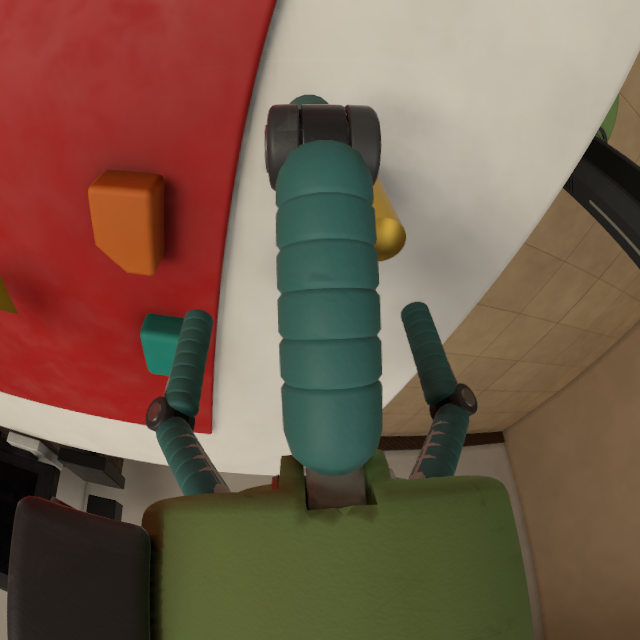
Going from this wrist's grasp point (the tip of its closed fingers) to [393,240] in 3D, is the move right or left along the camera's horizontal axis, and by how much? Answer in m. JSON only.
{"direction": "right", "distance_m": 0.034}

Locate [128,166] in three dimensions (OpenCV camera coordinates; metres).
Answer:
(-0.106, -0.085, 0.150)

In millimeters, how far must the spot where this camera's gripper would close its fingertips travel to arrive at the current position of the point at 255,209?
83

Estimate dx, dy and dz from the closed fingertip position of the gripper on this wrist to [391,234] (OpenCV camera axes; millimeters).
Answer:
(33, -11, -4)

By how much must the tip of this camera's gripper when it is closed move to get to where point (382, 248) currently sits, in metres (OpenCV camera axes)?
(0.029, -0.005, -0.002)

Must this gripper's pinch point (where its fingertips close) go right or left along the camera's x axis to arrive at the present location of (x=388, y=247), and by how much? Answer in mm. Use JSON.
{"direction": "right", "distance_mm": 32}

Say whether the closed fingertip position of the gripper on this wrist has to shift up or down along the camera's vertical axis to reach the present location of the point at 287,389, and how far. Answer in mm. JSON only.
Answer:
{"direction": "down", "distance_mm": 31}

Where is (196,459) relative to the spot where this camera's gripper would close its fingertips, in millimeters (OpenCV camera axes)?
(-34, 67, -35)

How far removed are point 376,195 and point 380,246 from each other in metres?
0.025

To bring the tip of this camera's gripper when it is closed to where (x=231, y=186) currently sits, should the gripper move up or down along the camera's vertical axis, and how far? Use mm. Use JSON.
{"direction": "up", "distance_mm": 52}

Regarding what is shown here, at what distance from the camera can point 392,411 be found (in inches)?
84.23

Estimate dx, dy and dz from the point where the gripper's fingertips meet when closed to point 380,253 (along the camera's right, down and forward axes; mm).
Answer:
(29, -4, 2)

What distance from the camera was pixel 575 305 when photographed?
142.8cm

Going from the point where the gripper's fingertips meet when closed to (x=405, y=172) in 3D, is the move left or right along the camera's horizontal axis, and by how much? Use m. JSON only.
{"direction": "right", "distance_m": 0.055}

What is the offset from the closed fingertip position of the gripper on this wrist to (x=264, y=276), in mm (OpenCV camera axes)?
(-34, -8, 103)

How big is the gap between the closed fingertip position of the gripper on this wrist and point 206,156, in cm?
8.7

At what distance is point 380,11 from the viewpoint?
0.107 metres

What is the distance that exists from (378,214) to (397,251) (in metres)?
0.019

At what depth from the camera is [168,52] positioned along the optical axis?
0.108m
